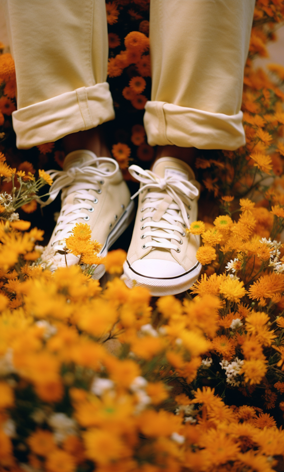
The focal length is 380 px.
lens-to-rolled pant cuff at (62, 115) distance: 522 mm
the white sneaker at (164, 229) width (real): 92 mm
